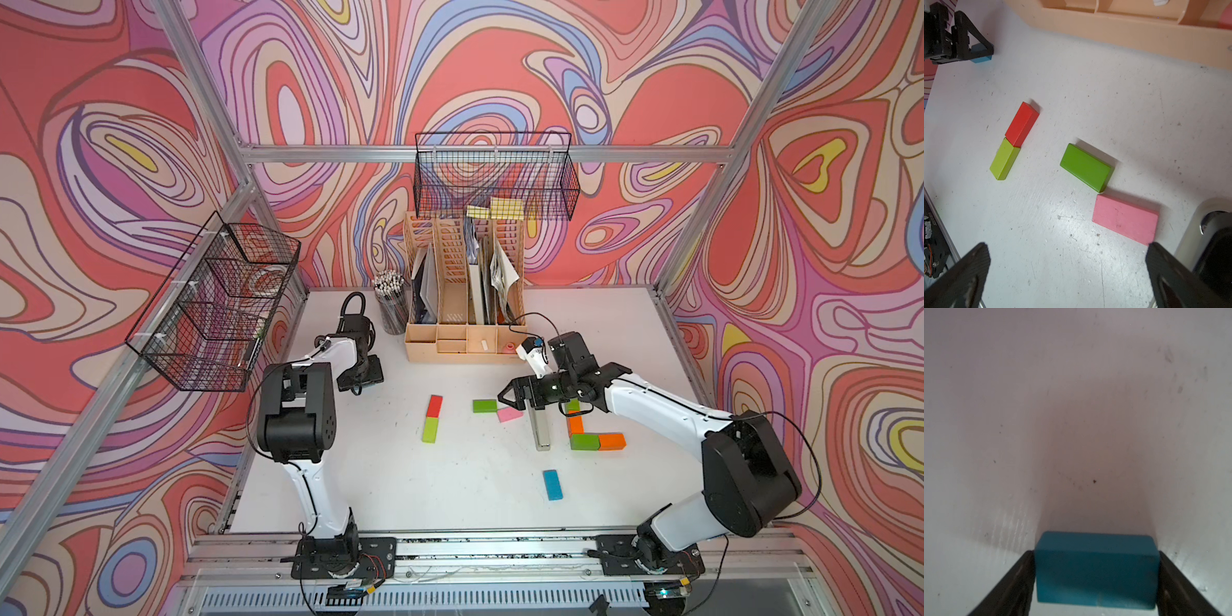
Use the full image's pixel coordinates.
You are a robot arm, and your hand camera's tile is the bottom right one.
Looking at this photo, what's the depth of the blue block at [1096, 580]? A rough figure will do.
approx. 8cm

